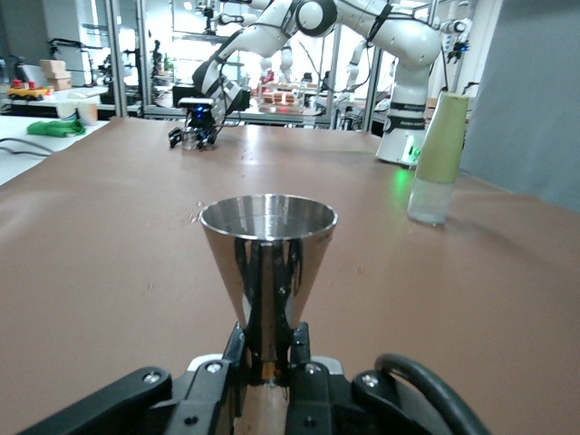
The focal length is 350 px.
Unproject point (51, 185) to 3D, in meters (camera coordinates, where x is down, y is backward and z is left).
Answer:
(-0.071, -0.690, 0.478)

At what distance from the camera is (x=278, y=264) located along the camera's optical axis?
0.113 metres

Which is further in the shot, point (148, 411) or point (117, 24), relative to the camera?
point (117, 24)

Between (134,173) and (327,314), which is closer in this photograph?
(327,314)

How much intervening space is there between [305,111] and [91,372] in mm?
2356

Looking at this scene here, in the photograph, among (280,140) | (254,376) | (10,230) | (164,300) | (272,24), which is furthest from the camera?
(280,140)

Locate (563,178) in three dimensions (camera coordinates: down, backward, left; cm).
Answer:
(-17.2, -141.0, -109.6)

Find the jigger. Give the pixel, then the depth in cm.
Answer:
(267, 263), 11.2 cm

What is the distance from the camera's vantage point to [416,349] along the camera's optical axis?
1.133ft

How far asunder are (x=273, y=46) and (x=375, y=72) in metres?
0.789

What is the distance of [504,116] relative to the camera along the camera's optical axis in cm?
170.1

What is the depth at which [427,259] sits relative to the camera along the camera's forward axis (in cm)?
52.8

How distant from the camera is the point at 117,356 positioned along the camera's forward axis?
0.304 metres

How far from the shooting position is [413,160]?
43.46 inches

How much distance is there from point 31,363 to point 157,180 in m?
0.531

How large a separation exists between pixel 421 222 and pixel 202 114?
76.1 cm

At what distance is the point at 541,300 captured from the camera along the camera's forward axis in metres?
0.447

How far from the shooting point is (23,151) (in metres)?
0.920
